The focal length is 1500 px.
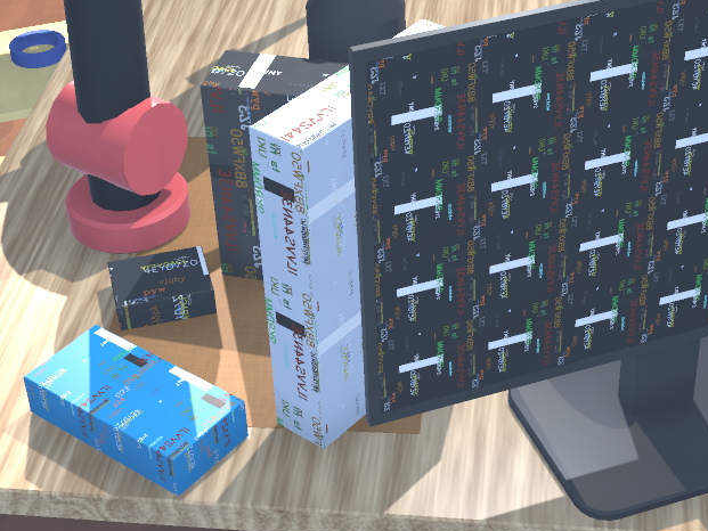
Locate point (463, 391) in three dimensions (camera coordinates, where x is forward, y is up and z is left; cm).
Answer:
(111.6, -9.4, -8.1)

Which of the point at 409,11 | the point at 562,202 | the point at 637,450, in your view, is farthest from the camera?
the point at 409,11

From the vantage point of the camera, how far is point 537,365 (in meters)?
1.13

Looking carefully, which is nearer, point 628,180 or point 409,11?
point 628,180

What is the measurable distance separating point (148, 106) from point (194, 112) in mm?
270

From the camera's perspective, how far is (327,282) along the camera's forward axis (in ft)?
3.68

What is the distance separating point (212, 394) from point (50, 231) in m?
0.35

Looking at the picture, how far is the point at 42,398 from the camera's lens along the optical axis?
123.1 cm

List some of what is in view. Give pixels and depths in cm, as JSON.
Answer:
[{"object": "monitor", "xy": [588, 229], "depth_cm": 106.6}, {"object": "box", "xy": [137, 408], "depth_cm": 119.7}]

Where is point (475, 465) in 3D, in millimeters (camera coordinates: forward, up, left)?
(1187, -158, -96)

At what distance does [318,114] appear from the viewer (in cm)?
107.2

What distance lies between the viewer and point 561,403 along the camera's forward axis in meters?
1.23

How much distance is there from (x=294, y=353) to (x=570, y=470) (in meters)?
0.23

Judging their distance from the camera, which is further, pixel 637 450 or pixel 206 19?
pixel 206 19

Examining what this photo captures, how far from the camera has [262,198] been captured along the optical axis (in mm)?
1094

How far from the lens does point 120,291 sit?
52.83 inches

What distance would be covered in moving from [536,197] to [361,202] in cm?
12.9

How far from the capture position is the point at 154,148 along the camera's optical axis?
139.2cm
